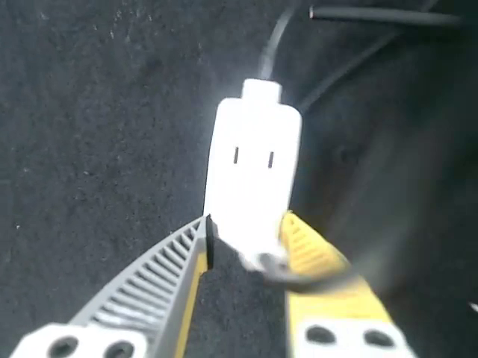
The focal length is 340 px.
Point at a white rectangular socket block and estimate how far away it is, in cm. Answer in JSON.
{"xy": [256, 136], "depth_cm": 11.2}
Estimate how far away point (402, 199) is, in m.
0.128
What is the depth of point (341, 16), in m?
0.133
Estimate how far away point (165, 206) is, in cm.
14.7
